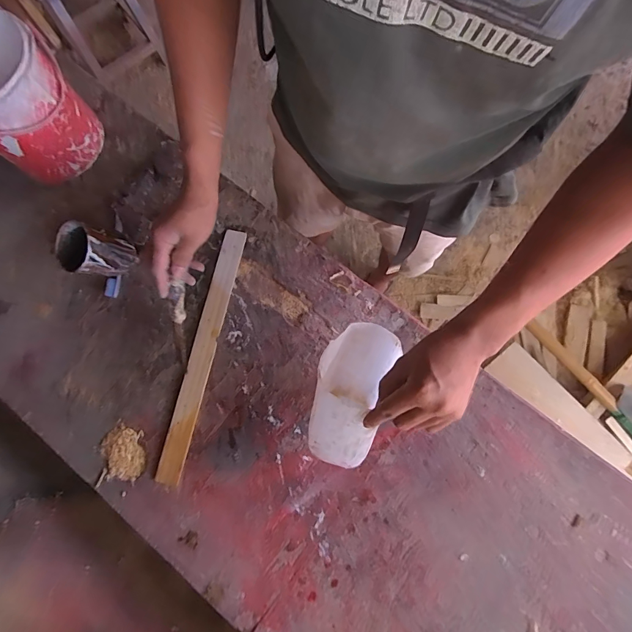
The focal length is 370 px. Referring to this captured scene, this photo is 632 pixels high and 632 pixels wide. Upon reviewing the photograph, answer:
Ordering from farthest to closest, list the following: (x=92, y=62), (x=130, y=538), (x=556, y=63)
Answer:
(x=92, y=62), (x=130, y=538), (x=556, y=63)

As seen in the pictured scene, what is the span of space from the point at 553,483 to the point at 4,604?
81.9 cm

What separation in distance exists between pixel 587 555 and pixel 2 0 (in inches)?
91.94

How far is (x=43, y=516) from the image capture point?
648 millimetres

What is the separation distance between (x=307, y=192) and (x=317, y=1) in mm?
401

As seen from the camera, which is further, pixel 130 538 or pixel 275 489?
pixel 130 538

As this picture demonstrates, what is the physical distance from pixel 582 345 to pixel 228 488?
1314mm

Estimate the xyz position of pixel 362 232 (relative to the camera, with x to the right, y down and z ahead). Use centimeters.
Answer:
(18.7, -33.7, 151.3)

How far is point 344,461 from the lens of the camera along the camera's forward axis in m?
0.486

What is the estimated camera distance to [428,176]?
1.333 feet

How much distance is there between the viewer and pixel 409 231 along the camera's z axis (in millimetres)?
538

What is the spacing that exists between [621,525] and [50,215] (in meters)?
1.081

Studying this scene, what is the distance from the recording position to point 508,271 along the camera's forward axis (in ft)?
1.267

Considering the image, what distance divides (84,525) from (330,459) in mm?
538

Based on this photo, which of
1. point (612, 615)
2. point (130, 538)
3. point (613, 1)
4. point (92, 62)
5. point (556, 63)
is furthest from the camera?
point (92, 62)

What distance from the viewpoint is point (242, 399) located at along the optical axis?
628 mm

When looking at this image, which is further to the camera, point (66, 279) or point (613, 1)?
point (66, 279)

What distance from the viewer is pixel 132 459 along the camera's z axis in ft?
2.027

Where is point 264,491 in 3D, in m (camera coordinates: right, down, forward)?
(-0.082, 0.280, 0.598)

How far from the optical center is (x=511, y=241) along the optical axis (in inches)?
59.00

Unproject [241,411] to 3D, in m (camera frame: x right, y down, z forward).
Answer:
(-0.124, 0.158, 0.622)

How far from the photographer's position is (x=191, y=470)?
60.8 centimetres

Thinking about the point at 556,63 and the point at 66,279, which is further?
the point at 66,279
